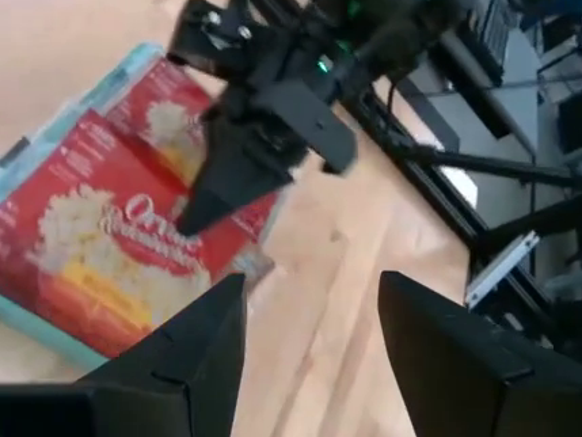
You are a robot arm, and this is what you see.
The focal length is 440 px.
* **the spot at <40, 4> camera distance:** 39 cm
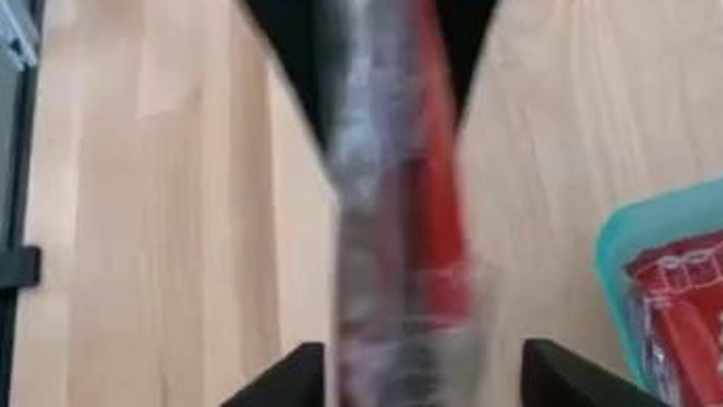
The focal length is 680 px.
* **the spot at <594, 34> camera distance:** 34 cm
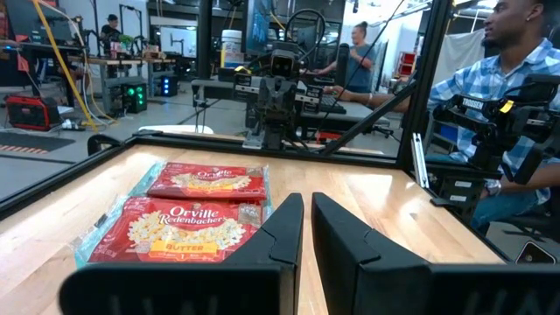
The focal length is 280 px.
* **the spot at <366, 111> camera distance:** 123 cm
